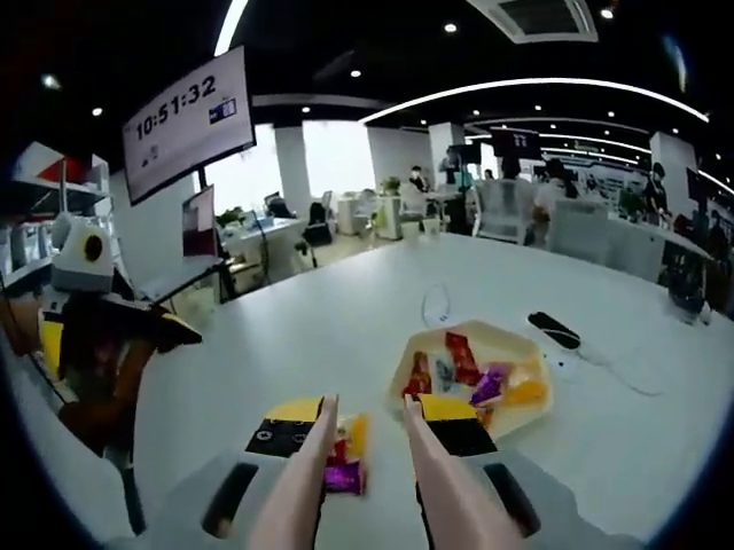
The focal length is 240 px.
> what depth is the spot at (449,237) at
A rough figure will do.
Roughly 38 inches
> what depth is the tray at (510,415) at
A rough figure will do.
Roughly 8 inches
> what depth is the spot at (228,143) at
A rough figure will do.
Roughly 20 inches
